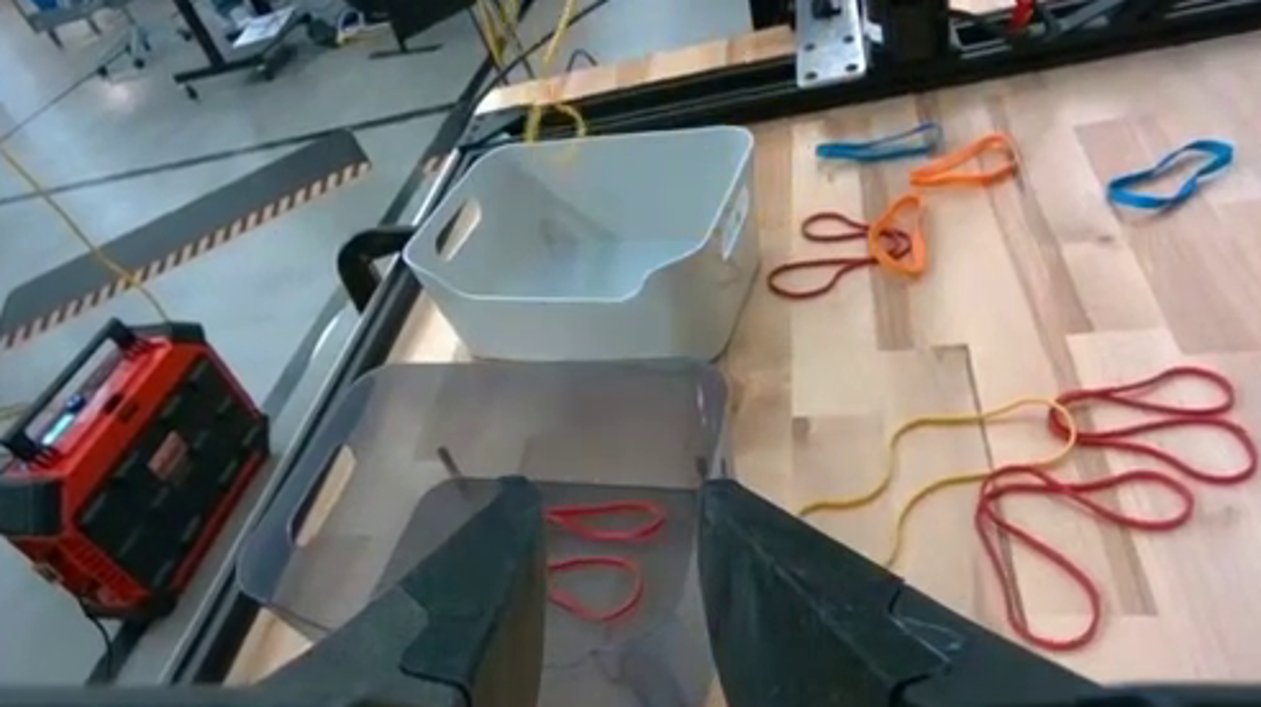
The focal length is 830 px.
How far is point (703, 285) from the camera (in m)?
0.44
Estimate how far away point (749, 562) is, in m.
0.08
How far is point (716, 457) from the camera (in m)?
0.33
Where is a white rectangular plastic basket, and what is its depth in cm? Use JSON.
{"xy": [583, 247], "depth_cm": 59.4}
